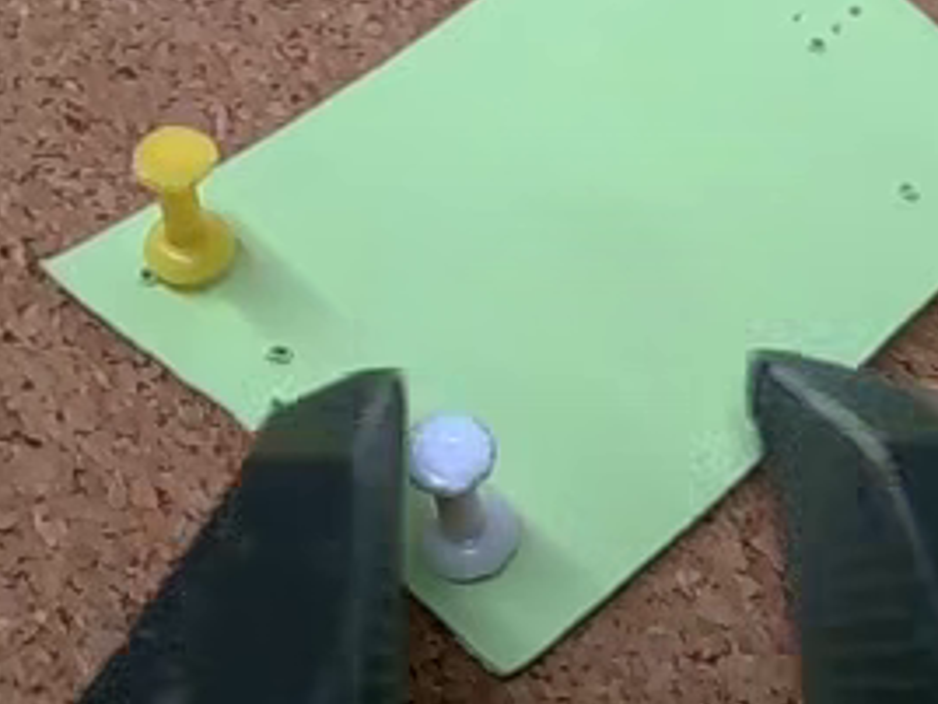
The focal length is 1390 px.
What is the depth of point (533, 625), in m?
0.102
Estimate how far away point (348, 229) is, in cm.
12.3
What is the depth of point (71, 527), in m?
0.103
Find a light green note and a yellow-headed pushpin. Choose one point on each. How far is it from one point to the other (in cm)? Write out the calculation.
Light green note: pixel (687, 148), depth ≈ 13.3 cm
Yellow-headed pushpin: pixel (190, 243), depth ≈ 11.5 cm
Gap across the image ≈ 4.5 cm
Depth gap = 13.3 − 11.5 = 1.8 cm
Total distance = √(gap across the image² + depth gap²) = √(4.5² + 1.8²) = 4.8 cm
